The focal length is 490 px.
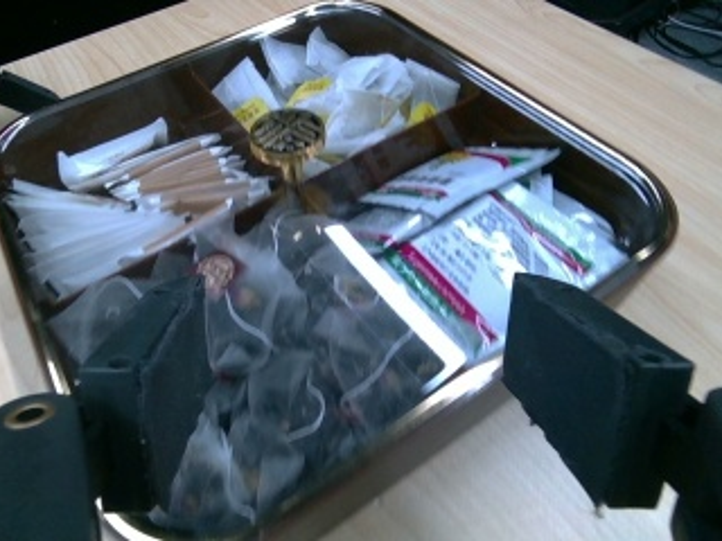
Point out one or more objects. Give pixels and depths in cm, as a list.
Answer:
- small brass knob (285, 138): 20.3 cm

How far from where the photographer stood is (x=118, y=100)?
10.61 inches

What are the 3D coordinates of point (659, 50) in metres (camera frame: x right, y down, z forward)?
(0.927, -0.687, 1.618)

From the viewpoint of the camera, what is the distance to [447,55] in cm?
28.6

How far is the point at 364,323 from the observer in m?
0.184

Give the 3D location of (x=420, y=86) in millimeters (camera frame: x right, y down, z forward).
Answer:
(34, -108, 292)

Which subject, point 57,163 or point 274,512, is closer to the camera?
point 274,512

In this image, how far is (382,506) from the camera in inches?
7.90

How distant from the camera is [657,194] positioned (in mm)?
217

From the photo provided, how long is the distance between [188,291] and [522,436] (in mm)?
180

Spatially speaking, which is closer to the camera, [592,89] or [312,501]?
[312,501]

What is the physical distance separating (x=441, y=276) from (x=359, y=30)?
0.652 feet

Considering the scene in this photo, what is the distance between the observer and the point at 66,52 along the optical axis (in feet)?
1.316

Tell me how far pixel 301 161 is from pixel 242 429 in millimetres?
109

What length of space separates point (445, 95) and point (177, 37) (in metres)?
0.264

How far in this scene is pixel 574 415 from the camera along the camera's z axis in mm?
83

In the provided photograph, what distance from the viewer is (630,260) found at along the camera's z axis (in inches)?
7.71

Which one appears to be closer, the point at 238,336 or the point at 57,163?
the point at 238,336
